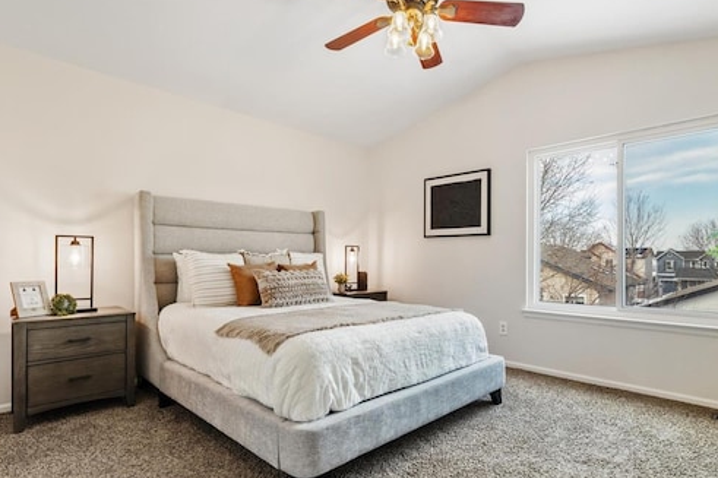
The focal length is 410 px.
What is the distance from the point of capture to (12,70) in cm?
313

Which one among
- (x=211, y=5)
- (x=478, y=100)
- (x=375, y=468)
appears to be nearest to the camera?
(x=375, y=468)

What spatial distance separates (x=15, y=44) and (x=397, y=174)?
3458 mm

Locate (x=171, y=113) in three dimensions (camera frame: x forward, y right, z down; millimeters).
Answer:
(3798, -1614, -1083)

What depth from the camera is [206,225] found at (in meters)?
3.81

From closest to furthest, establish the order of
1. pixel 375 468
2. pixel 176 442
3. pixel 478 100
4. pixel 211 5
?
pixel 375 468, pixel 176 442, pixel 211 5, pixel 478 100

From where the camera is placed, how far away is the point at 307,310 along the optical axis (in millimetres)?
2836

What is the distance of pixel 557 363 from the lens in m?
3.52

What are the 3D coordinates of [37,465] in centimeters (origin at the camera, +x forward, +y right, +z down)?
(219, -166, 118)

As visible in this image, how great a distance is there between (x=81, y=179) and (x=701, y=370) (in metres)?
4.89

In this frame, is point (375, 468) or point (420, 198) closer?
point (375, 468)

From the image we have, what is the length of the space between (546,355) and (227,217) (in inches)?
127

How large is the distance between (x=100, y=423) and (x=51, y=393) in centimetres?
35

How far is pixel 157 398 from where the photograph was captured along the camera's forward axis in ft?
10.5

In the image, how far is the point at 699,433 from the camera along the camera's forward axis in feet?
7.50

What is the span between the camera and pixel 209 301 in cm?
317

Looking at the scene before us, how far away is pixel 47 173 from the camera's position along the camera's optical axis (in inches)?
127

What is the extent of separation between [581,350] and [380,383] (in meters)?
2.27

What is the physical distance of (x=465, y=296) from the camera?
4.24m

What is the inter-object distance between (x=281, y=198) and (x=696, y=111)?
3.73m

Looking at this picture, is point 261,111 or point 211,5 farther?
point 261,111

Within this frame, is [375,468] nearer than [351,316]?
Yes

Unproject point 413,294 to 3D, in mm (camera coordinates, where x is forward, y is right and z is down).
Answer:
(4766, 657, 670)
